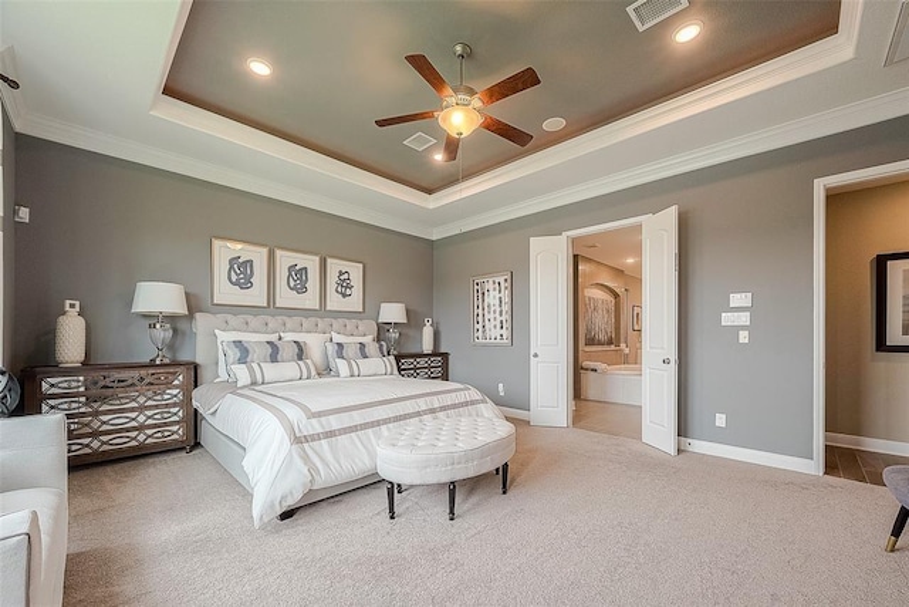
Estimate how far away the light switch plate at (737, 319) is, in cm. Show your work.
Edge pixels: (720, 318), (750, 318)
Physical size ≈ 27.5 cm
Size in the image = 750 - 720 = 30 px
Focal length ≈ 390 px
Distance = focal length × physical size / size in the image = 390 × 27.5 / 30 = 357.5 cm
